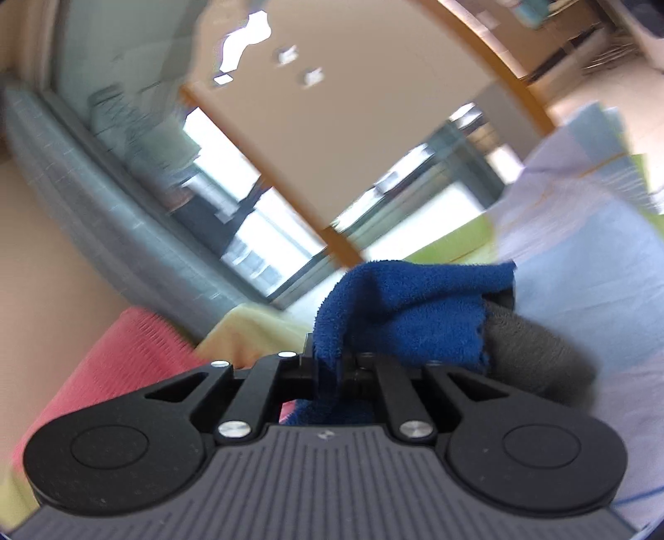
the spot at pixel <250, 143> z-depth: 461 mm
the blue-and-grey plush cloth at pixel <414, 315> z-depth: 120 mm
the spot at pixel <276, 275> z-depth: 3469 mm
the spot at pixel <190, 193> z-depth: 1936 mm
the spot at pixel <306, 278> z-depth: 3241 mm
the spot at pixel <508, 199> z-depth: 327 mm
